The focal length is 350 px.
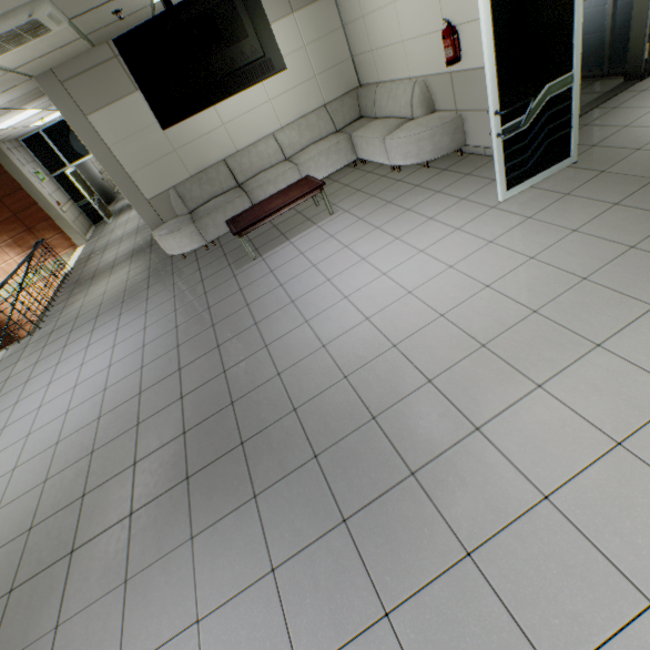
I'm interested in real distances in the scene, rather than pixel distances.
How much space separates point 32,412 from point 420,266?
17.1 ft

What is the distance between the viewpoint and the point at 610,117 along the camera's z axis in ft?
14.7

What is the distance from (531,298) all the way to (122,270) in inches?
315

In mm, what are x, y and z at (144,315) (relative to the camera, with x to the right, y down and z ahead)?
(-2814, -156, 5591)

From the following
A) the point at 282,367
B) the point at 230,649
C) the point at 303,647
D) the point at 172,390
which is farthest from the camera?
the point at 172,390

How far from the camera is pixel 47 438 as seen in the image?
13.5ft

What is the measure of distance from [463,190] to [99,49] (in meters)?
5.92

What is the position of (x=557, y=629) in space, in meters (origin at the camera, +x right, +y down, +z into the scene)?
(0.98, 1.28, 1.53)

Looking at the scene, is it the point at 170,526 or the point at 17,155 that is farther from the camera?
the point at 17,155

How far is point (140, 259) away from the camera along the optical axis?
26.2 ft

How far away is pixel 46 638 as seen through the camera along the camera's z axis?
240 centimetres

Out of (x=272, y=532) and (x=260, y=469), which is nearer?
(x=272, y=532)

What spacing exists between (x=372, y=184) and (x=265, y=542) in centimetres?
534

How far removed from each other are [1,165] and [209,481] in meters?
12.5

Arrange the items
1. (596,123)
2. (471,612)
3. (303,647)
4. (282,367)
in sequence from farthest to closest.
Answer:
(596,123) → (282,367) → (303,647) → (471,612)

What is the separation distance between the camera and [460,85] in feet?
15.7

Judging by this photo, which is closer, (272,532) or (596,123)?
(272,532)

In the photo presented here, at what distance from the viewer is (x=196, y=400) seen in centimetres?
356

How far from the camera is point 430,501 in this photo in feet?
6.80

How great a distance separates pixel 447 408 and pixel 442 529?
76 centimetres

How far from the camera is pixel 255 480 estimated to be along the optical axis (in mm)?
2635

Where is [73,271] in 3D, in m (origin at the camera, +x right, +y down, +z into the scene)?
(-6.72, -1.46, 9.56)

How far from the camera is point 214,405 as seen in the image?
3.41 metres
